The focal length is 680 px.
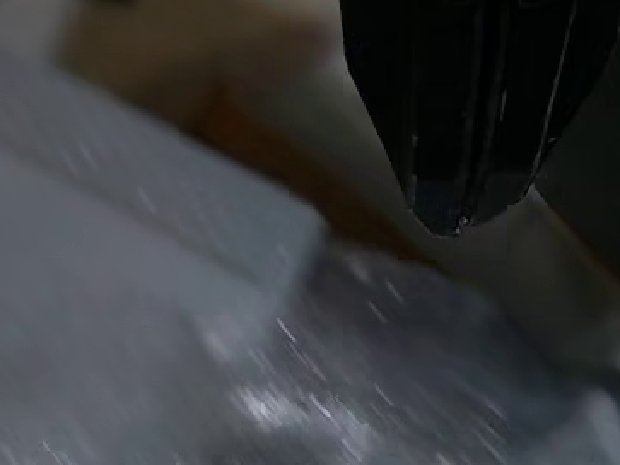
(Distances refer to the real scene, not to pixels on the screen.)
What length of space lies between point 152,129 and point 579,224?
65.4cm

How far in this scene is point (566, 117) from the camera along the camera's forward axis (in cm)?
8.0

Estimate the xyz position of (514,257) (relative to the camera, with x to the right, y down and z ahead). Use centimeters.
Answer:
(26.1, 3.1, 83.9)

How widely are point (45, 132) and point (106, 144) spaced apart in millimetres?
32

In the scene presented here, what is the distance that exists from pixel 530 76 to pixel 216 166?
320 millimetres

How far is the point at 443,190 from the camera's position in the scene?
91mm

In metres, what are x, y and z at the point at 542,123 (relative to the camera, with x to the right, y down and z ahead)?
(0.028, -0.013, 0.079)

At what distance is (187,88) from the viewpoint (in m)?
0.75

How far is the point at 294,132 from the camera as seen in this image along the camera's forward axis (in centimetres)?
80.2

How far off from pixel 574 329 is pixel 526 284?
111 millimetres

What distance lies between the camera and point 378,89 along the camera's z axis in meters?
0.08

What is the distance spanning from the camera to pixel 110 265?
386mm

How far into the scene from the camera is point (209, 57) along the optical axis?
737mm

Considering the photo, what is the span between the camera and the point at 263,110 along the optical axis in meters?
0.78

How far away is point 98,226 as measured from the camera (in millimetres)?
386

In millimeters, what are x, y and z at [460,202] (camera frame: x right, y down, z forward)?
(21, -4, 93)

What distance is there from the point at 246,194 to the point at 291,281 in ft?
0.17
